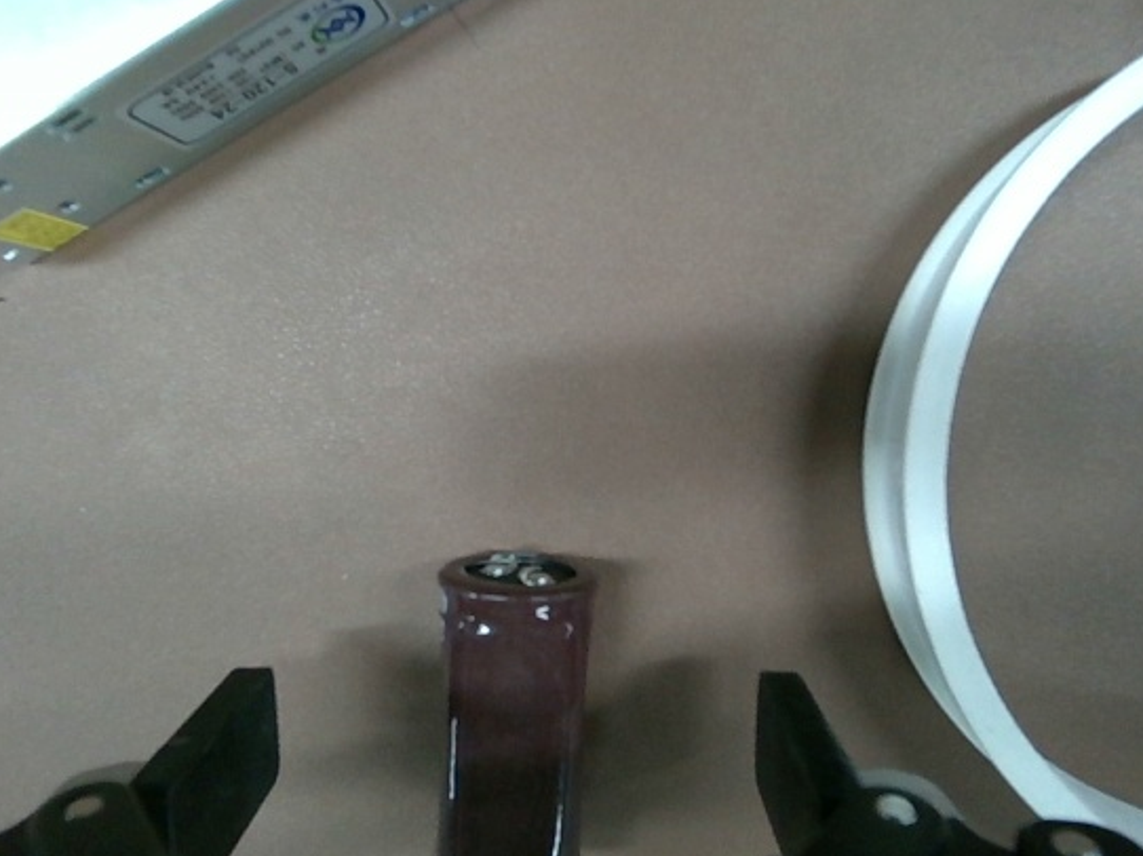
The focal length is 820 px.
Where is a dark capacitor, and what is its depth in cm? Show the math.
Pixel: (513, 726)
Opposite edges: (448, 726), (580, 728)
Size in pixels = √((580 - 448)² + (728 - 726)²) = 132 px
Physical size ≈ 2.4 cm
Distance from the camera = focal length × physical size / size in pixels = 820 × 2.4 / 132 = 14.9 cm
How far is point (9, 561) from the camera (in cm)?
17.6
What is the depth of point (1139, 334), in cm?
15.8
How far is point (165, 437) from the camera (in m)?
0.172
